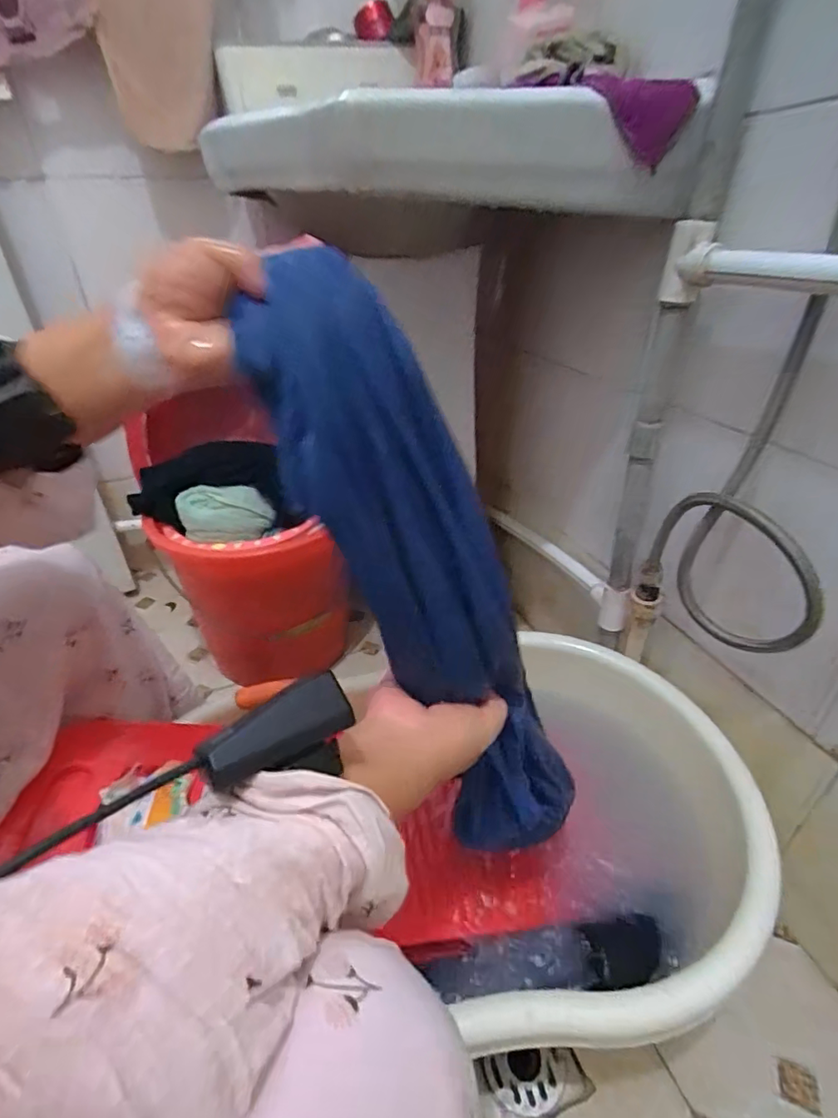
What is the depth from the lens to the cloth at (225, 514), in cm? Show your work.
Edge pixels: (177, 514), (276, 514)
Actual size across the line of sight: about 13.5 cm
Apparent size = 276 - 177 = 99 px
Focal length: about 520 px
Depth = focal length * actual size / apparent size = 520 * 13.5 / 99 = 70.9 cm
